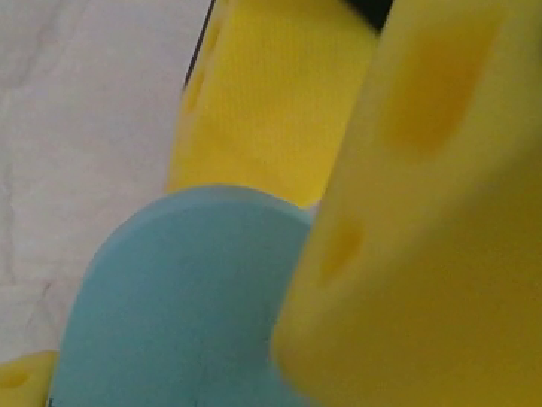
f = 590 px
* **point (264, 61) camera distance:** 0.114 m
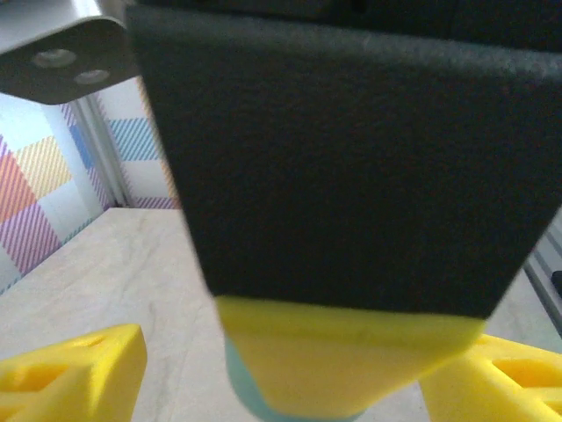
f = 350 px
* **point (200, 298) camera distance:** 0.447 m
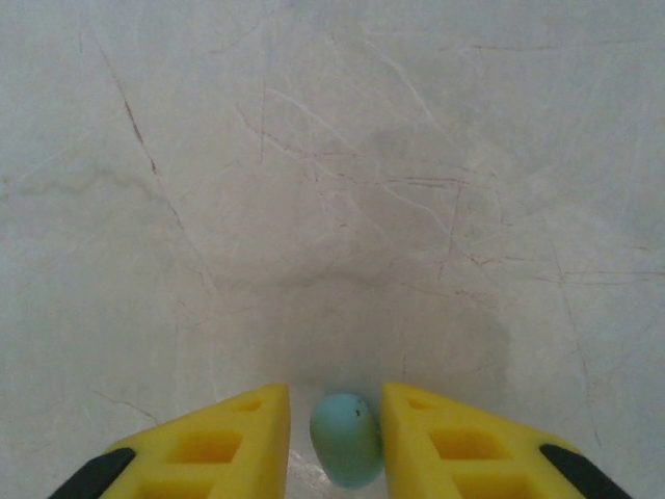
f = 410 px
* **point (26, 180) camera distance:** 0.103 m
